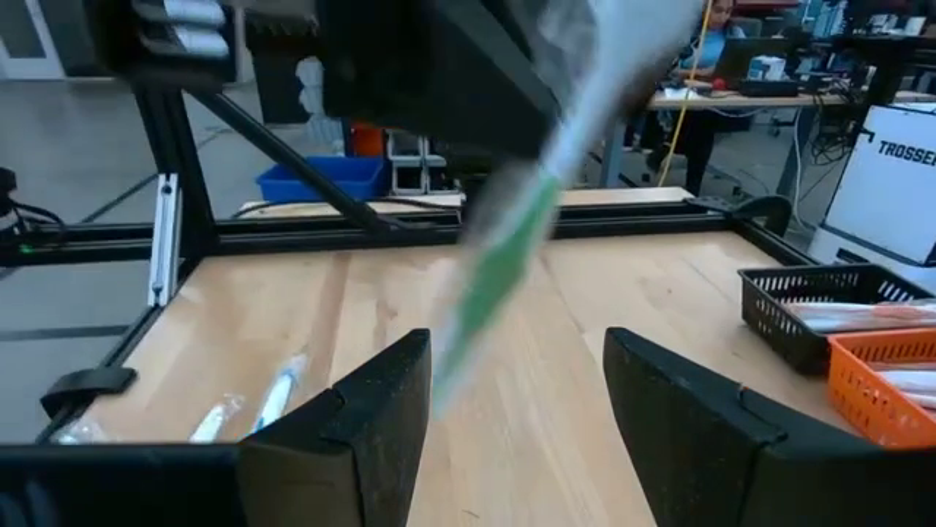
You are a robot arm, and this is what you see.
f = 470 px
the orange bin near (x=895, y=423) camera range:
0.319 meters
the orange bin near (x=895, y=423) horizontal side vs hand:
right
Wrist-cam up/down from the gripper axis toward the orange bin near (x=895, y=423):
down
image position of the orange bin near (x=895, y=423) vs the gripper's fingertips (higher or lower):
lower
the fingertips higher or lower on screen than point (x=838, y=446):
higher
